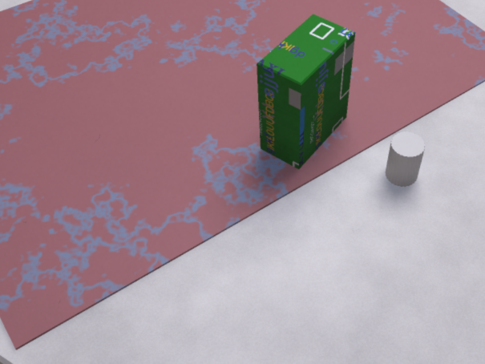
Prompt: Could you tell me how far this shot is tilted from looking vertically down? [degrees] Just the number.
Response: 39

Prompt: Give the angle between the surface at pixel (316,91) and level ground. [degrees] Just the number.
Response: 90

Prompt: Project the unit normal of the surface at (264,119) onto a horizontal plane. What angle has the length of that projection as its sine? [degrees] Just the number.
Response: 90

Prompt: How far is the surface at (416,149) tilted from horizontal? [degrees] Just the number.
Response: 1

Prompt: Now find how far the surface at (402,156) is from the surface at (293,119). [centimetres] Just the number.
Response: 6.1

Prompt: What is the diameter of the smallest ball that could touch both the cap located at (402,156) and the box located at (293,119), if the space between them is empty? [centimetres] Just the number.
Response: 4.0

